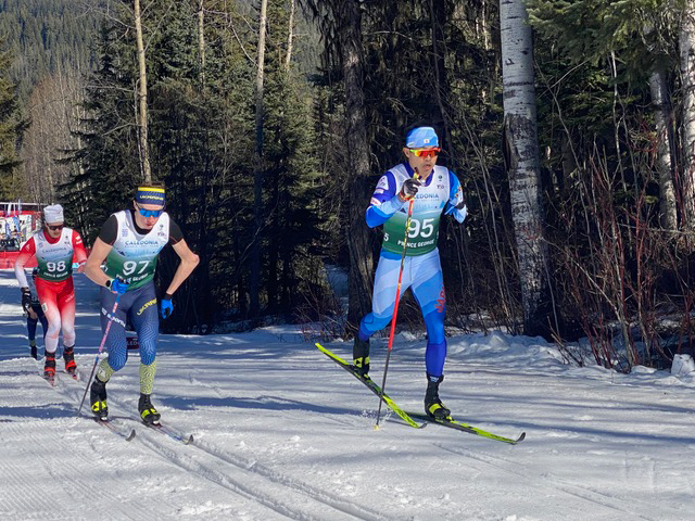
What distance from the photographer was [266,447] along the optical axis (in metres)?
5.79

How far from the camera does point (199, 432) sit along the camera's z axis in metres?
6.39

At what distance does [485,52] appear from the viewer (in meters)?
18.3

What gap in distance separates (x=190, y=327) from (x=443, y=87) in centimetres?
1213

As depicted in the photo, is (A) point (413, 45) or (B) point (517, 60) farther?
(A) point (413, 45)

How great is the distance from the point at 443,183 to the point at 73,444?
12.1 ft

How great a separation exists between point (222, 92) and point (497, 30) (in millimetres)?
18988

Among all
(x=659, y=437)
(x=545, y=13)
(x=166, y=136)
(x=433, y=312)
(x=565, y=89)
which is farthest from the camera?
(x=166, y=136)

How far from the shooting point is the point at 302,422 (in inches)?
263

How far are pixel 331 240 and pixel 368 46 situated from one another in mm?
11357

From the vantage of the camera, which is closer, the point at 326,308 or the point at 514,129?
the point at 514,129

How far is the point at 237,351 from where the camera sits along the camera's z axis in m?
13.4

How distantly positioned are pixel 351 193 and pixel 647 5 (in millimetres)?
7118

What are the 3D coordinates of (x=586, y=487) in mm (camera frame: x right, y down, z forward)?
(1370, 1301, 4578)

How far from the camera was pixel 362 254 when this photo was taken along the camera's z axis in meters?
15.2

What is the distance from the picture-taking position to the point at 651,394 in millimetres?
7230

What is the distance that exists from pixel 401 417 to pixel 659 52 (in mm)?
7261

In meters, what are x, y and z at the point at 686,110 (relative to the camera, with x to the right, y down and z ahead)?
(5.09, -2.26, 12.02)

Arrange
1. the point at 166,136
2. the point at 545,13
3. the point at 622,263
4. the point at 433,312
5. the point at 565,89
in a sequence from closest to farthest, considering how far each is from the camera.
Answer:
the point at 433,312 → the point at 622,263 → the point at 545,13 → the point at 565,89 → the point at 166,136

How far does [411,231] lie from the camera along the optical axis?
6965 mm

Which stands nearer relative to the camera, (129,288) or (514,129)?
(129,288)

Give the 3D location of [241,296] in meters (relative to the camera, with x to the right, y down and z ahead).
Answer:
(-3.86, 1.33, 29.16)

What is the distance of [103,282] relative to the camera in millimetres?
6980
